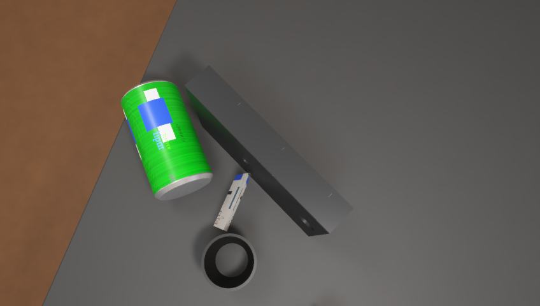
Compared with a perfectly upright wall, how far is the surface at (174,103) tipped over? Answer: 41 deg
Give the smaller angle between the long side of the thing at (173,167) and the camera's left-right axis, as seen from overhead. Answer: 66 deg
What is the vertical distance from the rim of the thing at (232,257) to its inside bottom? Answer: 4.3 centimeters
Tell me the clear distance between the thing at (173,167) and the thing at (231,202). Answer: 2.7 centimeters
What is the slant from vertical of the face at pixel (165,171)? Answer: 74 deg
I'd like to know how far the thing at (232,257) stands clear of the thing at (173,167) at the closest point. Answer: 6.1 centimeters
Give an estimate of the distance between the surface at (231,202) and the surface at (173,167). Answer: 7.3 centimeters
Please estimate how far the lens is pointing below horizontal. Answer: 75 deg
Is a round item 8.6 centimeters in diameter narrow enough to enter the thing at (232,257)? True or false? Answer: False
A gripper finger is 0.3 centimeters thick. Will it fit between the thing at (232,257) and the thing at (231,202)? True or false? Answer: True
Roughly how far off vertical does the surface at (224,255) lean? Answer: 90 deg
